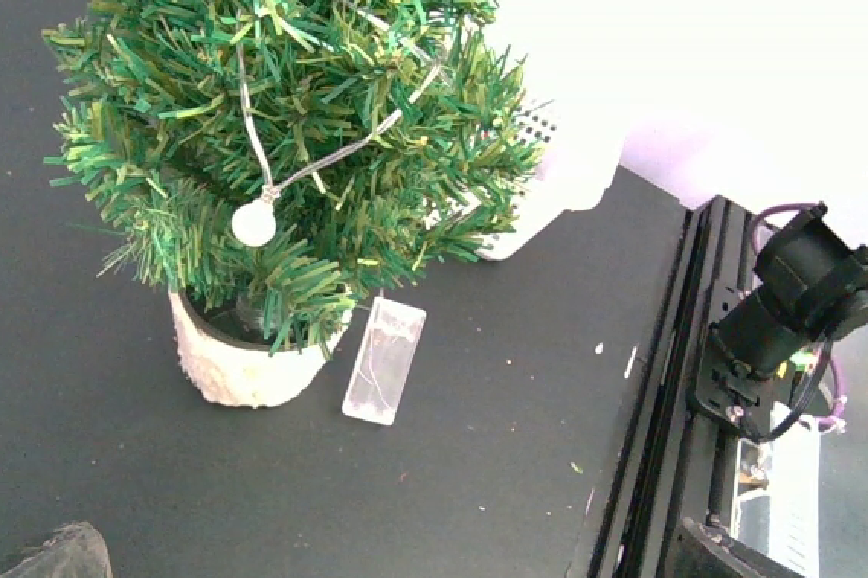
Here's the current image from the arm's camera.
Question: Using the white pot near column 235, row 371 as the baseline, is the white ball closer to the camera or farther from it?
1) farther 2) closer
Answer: 2) closer

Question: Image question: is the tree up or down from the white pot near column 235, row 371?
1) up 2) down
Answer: 1) up

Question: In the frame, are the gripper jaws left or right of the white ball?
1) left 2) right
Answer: 2) right

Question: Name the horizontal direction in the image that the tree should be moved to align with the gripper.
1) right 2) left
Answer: 1) right

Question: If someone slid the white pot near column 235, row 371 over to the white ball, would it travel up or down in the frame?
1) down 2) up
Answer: 2) up

